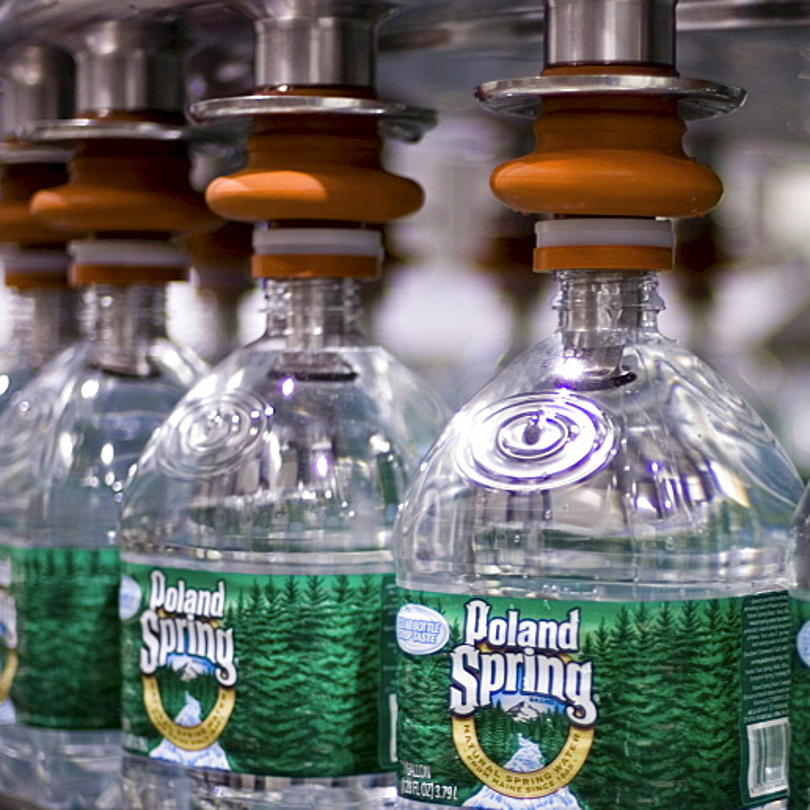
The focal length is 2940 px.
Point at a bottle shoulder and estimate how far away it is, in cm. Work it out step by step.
Pixel: (605, 474)
Opposite edges: (413, 484), (793, 471)
Size in the image = sqrt((793 - 413)^2 + (484 - 471)^2) = 380 px
True size ≈ 15.8 cm
Depth = focal length * true size / size in the image = 2940 * 15.8 / 380 = 122.2 cm
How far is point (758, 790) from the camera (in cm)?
118.6
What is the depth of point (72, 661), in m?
1.443
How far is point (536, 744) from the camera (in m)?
1.158
